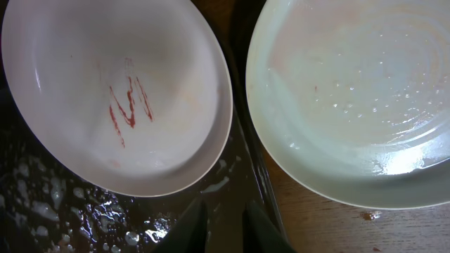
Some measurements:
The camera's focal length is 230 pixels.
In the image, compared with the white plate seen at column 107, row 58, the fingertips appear lower.
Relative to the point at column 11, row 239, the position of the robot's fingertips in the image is higher.
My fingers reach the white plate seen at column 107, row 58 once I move 0.097 m left, 0.044 m up and 0.122 m forward.
